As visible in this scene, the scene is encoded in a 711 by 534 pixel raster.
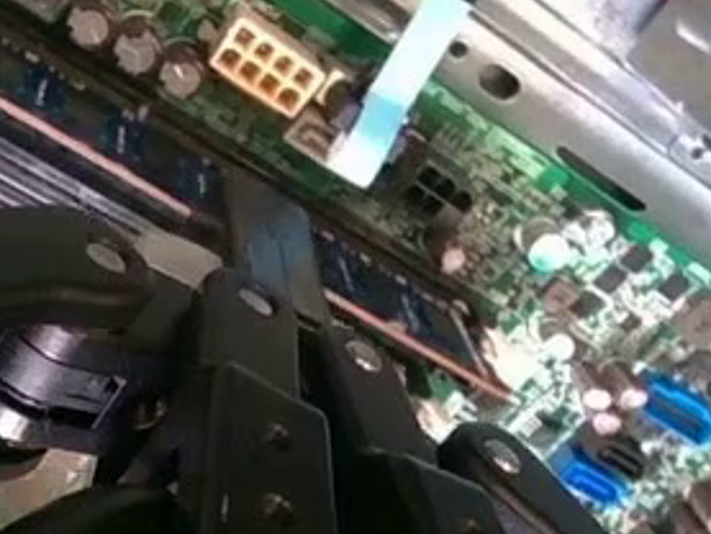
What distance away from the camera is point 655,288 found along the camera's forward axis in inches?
8.93

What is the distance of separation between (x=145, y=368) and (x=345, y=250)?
8.5 centimetres

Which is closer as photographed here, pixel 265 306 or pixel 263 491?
pixel 263 491

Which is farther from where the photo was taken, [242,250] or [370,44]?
[370,44]

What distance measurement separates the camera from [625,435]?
24.2cm

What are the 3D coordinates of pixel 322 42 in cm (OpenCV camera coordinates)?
(-0.6, -4.1, 18.5)

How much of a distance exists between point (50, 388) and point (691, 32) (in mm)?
142

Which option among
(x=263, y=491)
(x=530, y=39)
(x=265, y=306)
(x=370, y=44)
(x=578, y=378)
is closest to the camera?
(x=263, y=491)

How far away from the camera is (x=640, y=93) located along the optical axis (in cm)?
21.8

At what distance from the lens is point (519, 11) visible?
0.21m

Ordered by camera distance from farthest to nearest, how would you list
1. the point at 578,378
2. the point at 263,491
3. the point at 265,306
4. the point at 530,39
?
the point at 578,378
the point at 530,39
the point at 265,306
the point at 263,491

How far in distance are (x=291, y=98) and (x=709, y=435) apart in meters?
0.13

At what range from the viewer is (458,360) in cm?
19.2

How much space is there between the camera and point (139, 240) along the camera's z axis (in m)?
0.13

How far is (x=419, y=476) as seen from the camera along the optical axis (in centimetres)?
9.8

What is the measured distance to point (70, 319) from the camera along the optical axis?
10.2cm

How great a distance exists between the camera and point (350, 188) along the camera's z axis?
20.0cm

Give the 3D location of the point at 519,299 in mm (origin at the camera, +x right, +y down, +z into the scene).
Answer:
(34, 7, 222)

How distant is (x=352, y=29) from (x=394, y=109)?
2.1 cm

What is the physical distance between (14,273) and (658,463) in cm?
19.2

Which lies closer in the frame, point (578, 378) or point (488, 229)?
point (488, 229)

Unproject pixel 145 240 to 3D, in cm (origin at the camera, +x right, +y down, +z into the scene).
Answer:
(-2.7, -0.3, 13.0)

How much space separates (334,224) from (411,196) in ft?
0.05
